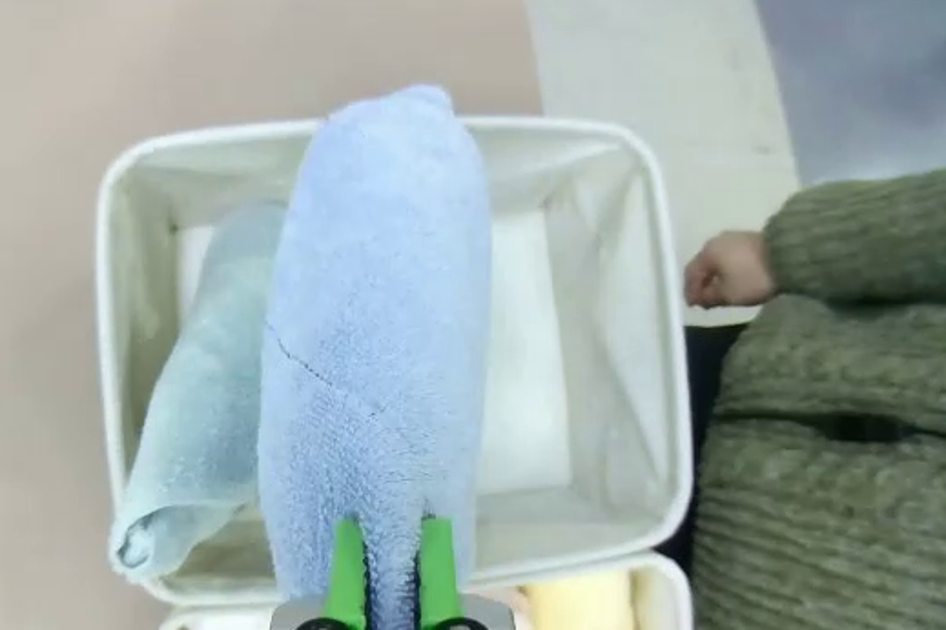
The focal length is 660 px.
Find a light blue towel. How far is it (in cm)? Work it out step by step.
Pixel: (374, 335)
Edges: (262, 422), (478, 437)
Span in the image = √((478 - 262)² + (437 - 422)²) = 217 px
Real span ≈ 5.6 cm
Distance from the camera = focal length · real span / span in the image = 660 · 5.6 / 217 = 17.0 cm
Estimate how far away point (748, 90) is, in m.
1.419
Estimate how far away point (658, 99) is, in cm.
138.2
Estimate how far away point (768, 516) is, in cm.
34.4
